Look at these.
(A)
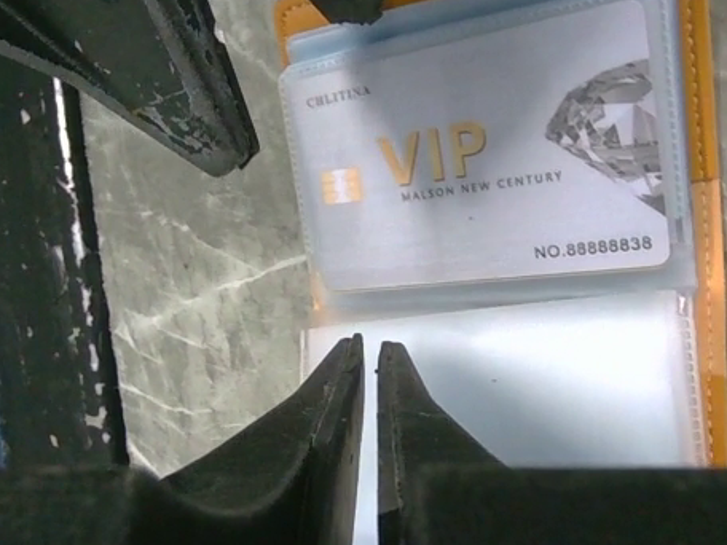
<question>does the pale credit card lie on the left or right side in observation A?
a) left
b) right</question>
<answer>b</answer>
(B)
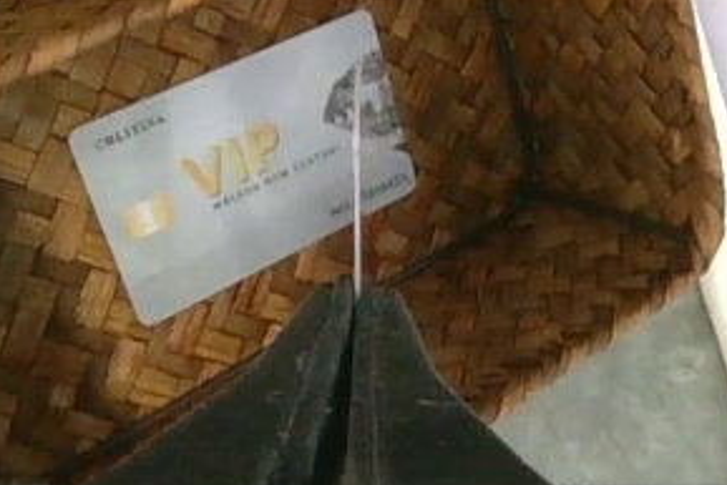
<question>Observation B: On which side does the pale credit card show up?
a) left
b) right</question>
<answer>a</answer>
